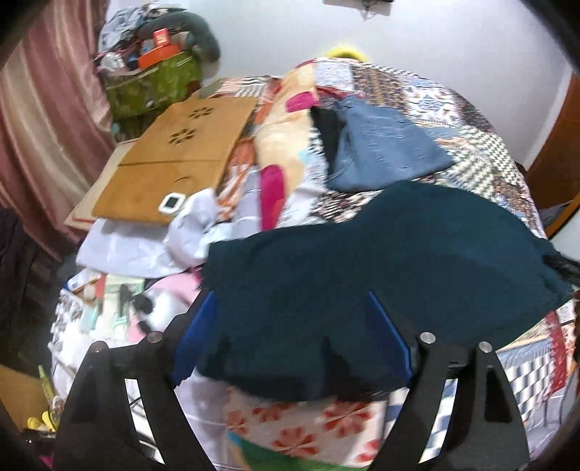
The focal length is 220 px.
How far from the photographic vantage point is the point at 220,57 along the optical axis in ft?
3.666

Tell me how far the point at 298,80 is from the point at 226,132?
1.044 ft

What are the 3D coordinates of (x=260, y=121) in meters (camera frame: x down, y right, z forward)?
(-0.377, -0.099, 0.675)

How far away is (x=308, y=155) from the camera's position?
1.390ft

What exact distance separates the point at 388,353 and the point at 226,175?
1.546ft

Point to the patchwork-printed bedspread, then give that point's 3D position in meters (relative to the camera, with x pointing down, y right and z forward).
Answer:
[452,120], at (-0.363, 0.519, 0.499)

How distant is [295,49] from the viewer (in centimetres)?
106.4

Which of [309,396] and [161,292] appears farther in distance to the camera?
[161,292]

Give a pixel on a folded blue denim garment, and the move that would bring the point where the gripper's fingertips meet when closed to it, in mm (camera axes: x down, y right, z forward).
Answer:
(384,152), offset (-196, 186, 263)

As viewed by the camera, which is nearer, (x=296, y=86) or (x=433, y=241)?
(x=433, y=241)

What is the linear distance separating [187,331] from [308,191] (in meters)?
0.307

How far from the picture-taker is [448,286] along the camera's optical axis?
0.175 m

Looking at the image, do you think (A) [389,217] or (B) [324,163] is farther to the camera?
(B) [324,163]

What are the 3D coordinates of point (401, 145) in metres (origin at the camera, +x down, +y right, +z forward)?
(-0.184, 0.232, 0.398)

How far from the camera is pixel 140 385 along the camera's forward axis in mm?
45

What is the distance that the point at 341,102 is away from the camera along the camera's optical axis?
48.1cm

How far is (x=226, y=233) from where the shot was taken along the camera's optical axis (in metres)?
0.383

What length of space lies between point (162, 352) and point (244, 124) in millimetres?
576

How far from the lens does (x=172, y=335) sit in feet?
0.233

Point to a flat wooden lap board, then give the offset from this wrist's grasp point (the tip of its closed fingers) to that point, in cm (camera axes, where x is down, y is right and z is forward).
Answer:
[174,159], offset (-20.5, -26.6, 31.4)

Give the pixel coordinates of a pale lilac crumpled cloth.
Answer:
(145, 243)
